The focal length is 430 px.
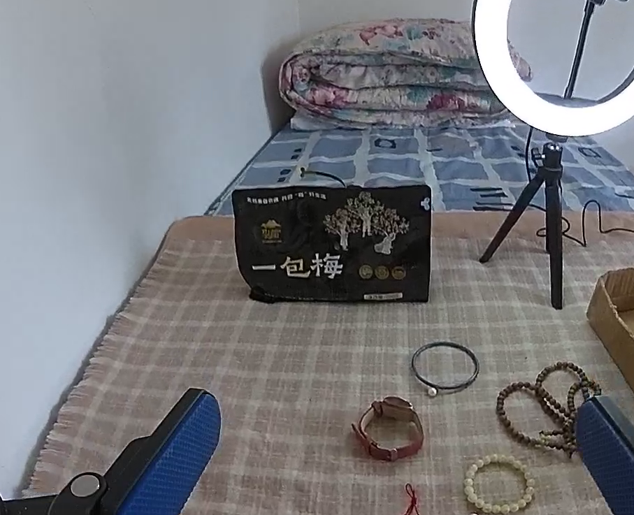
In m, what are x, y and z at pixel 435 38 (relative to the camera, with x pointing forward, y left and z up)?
(1.073, -0.311, 0.625)

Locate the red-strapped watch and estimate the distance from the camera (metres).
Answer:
(388, 429), 0.370 metres

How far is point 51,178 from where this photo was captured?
437 millimetres

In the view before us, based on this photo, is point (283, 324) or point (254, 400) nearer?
point (254, 400)

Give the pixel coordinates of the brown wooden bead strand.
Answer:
(539, 401)

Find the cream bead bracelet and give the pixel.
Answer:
(498,481)

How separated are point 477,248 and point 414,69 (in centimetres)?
75.6

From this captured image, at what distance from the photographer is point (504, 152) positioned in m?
1.016

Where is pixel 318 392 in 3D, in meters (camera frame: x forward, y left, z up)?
(0.416, 0.001, -0.133)

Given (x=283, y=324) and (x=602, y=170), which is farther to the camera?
(x=602, y=170)

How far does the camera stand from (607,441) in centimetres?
7.6

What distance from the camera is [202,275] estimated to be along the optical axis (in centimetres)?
61.9

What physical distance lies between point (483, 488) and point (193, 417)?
0.300 metres

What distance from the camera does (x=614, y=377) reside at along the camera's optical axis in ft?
1.186

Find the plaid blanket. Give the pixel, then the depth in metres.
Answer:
(266, 336), 0.496 metres

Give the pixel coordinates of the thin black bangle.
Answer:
(446,366)

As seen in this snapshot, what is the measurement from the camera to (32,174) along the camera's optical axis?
40.4cm

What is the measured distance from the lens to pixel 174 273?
63.0 centimetres

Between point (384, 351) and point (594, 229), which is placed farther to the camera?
point (594, 229)

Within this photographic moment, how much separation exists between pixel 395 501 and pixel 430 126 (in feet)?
3.708

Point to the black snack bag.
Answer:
[331,243]

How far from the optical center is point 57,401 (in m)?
0.430

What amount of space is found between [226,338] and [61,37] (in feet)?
1.404
